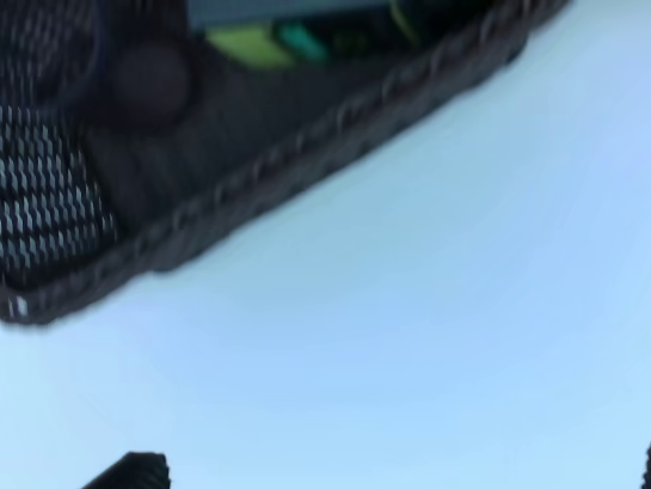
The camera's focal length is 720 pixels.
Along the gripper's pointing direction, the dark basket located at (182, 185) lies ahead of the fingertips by 11.1 in.
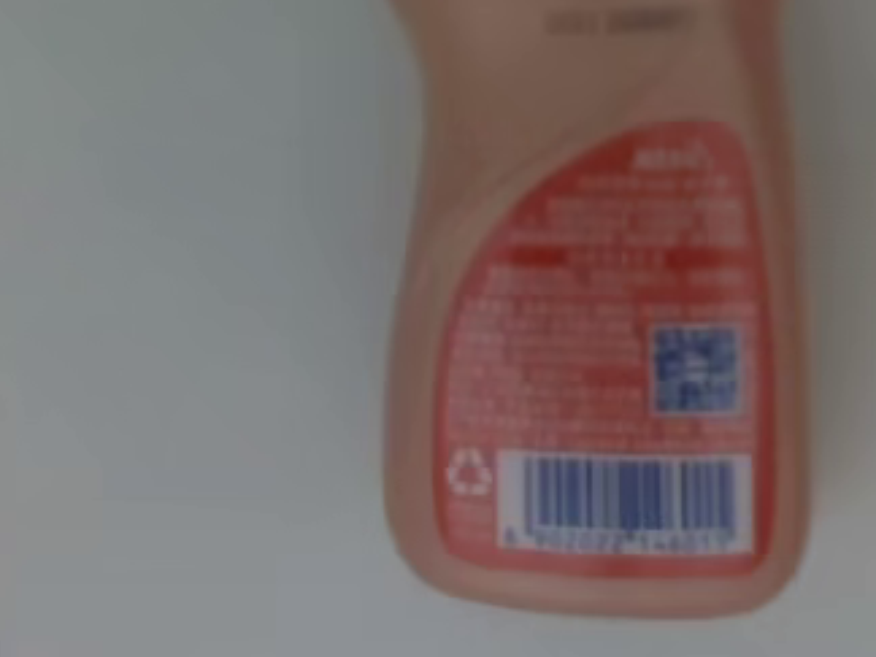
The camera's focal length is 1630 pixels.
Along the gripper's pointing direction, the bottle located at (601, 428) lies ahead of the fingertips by 2.8 in.
